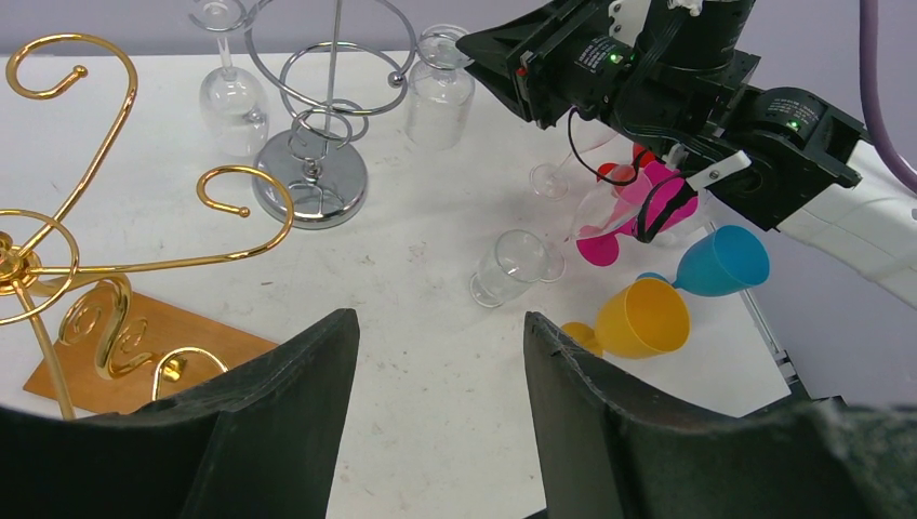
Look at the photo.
Which way, right or left, should the gold rack at (24, 269) be pushed, as seen from the camera, to bring it to the middle of the picture? right
If the next step is grabbing the gold hook at (180, 351), which way, right or left in the camera image, should the gripper head? left
